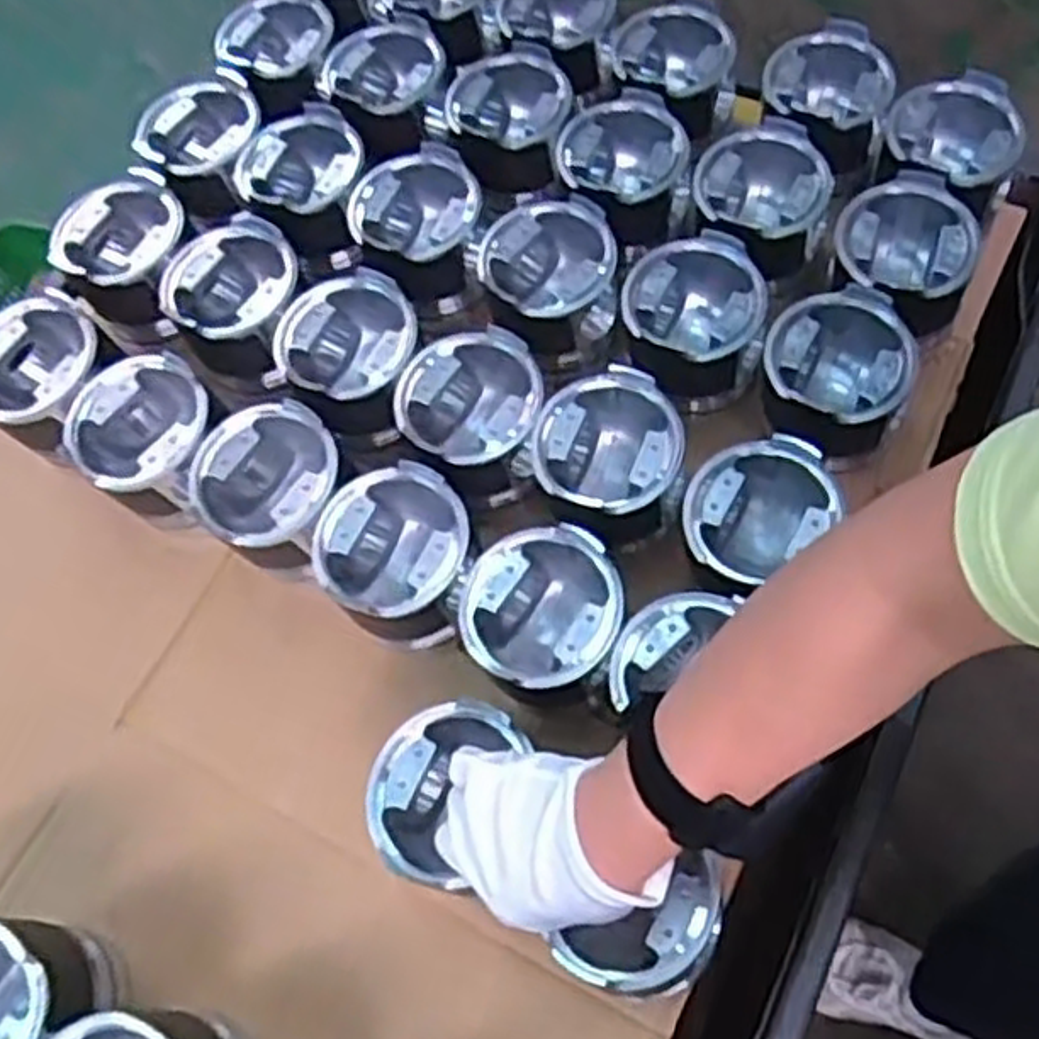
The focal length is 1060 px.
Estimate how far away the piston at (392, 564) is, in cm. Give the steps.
Edge pixels: (401, 460), (401, 643)
Physical size ≈ 11.7 cm
Size in pixels = 643 - 460 = 183 px
Depth = focal length * physical size / size in pixels = 1060 * 11.7 / 183 = 67.8 cm
